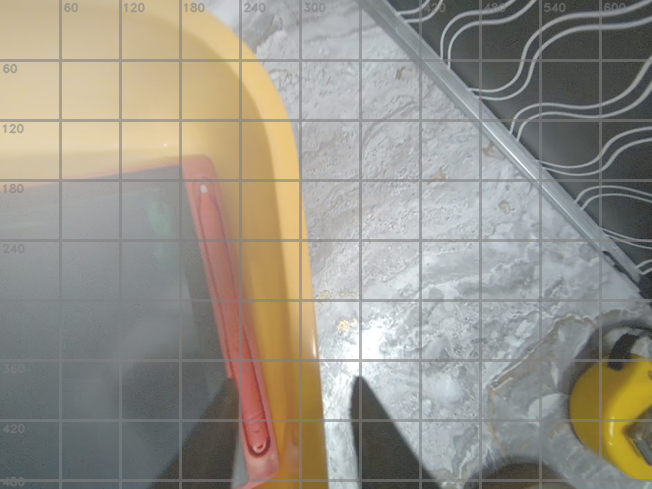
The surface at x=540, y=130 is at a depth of 19.3 cm.
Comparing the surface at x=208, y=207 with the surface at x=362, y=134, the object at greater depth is the surface at x=362, y=134.
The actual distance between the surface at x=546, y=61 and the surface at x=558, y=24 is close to 1.7 cm.
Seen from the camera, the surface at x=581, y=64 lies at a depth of 16.8 cm.
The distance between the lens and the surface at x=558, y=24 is 16.4 cm.
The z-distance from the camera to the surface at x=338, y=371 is 15.7 cm.
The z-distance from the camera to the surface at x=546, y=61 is 17.5 cm.
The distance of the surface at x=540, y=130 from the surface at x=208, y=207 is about 21.4 cm.
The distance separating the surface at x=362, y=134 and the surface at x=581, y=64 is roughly 12.6 cm.
